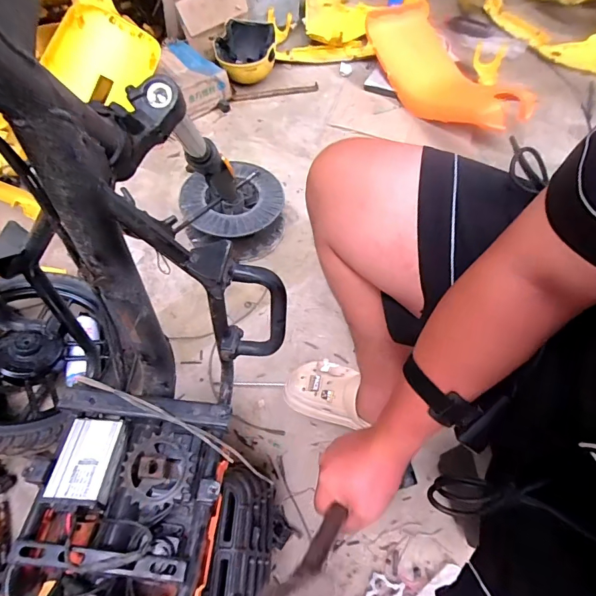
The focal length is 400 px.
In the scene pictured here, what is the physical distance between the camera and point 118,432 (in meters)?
0.542

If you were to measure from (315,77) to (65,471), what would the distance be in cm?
162.8

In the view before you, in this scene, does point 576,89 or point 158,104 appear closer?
point 158,104

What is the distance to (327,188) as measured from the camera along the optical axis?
1.618 feet

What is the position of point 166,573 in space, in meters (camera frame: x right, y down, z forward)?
(-0.148, 0.309, 0.450)

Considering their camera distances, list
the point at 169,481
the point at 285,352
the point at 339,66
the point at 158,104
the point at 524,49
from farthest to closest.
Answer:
the point at 524,49 → the point at 339,66 → the point at 285,352 → the point at 169,481 → the point at 158,104

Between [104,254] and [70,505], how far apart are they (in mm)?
322

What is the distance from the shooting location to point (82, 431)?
0.533 meters

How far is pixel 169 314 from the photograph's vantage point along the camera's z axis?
0.976 m

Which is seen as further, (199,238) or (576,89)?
(576,89)

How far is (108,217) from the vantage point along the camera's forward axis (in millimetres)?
341

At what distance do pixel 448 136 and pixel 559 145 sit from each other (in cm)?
43.2

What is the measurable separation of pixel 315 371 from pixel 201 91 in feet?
3.566

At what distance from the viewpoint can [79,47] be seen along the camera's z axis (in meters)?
1.313

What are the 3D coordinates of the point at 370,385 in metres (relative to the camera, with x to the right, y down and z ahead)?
(0.121, 0.146, 0.673)

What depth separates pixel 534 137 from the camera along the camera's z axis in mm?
1482

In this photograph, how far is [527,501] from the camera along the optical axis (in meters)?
0.320

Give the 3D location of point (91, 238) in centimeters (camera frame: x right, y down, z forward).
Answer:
(-17.9, -5.2, 34.6)

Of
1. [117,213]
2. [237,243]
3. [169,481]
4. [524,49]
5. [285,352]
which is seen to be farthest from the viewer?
[524,49]

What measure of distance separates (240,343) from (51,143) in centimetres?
29.6

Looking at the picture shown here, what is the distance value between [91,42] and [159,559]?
1517 mm

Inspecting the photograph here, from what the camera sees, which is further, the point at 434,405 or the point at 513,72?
the point at 513,72

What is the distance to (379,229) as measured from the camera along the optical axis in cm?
45.6
